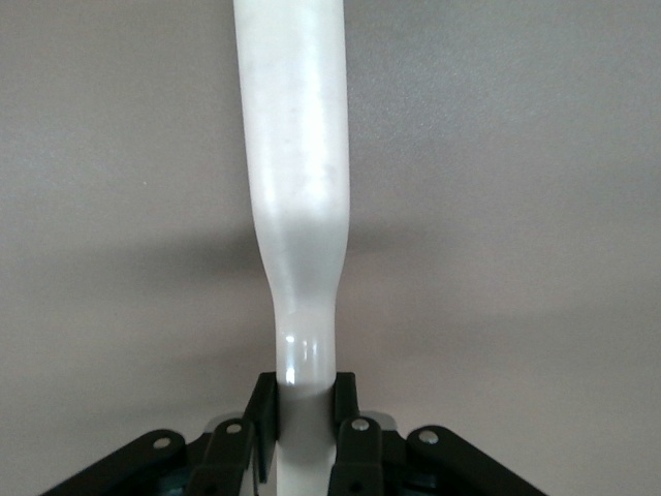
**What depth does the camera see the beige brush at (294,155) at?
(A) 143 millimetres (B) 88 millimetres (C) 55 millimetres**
A

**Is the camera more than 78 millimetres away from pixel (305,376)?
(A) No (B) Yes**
B

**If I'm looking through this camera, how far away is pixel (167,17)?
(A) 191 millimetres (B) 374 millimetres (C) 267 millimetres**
A

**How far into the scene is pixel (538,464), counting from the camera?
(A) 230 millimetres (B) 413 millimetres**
A

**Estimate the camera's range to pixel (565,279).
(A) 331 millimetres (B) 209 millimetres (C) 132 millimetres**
B

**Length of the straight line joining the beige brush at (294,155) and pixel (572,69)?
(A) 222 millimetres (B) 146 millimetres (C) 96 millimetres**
B

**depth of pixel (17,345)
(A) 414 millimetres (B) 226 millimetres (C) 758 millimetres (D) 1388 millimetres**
B

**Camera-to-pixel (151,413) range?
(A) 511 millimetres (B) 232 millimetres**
B

